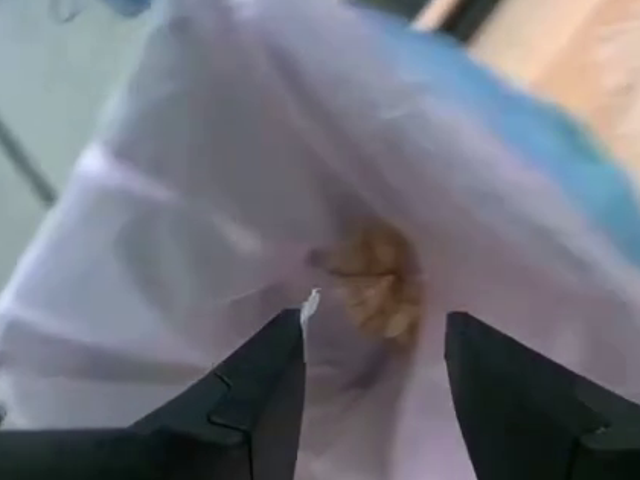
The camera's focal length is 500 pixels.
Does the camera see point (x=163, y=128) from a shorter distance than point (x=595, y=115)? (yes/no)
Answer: yes
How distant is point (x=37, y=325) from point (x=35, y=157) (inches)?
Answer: My estimate is 75.4 inches.
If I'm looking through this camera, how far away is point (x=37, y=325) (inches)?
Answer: 8.5 inches, roughly.
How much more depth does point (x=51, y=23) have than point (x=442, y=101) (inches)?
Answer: Point (x=51, y=23) sits 64.5 inches further back.
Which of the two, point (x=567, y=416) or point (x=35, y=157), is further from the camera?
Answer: Point (x=35, y=157) is deeper.
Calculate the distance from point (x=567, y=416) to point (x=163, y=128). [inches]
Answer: Around 6.5 inches.
